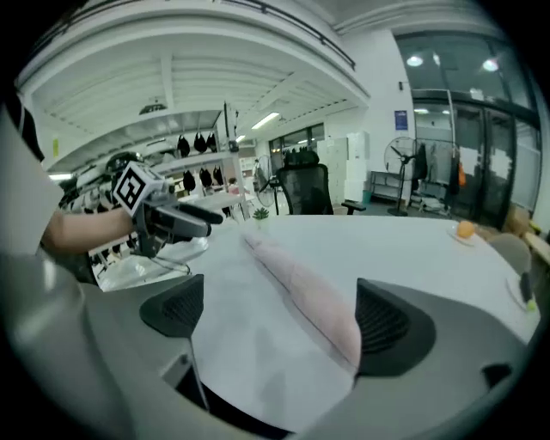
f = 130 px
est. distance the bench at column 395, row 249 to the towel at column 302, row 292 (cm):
32.1
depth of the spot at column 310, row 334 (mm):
170
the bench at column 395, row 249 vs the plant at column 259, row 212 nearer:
bench
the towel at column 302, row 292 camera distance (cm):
23.0
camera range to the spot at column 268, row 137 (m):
4.486
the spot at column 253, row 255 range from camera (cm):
40.1
